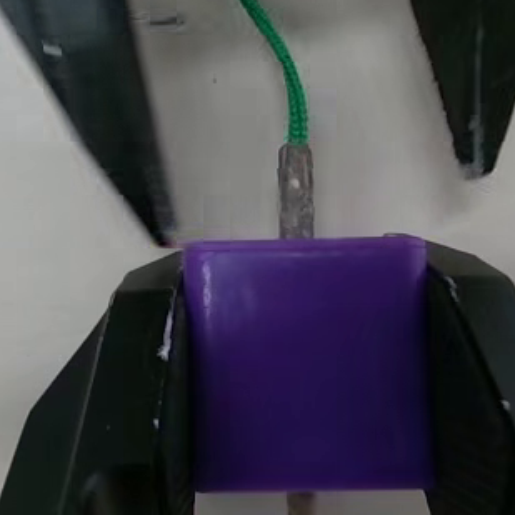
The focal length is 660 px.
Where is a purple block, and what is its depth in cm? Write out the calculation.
Location: (305, 329)
Edge pixels: (304, 241), (312, 490)
Size in pixels = sqrt((312 - 304)**2 + (490 - 241)**2) = 249 px
Real size ~ 2.9 cm
Depth = focal length * real size / size in pixels = 660 * 2.9 / 249 = 7.7 cm
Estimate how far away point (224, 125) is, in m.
0.110
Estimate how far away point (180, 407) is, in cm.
7.2
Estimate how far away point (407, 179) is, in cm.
10.6
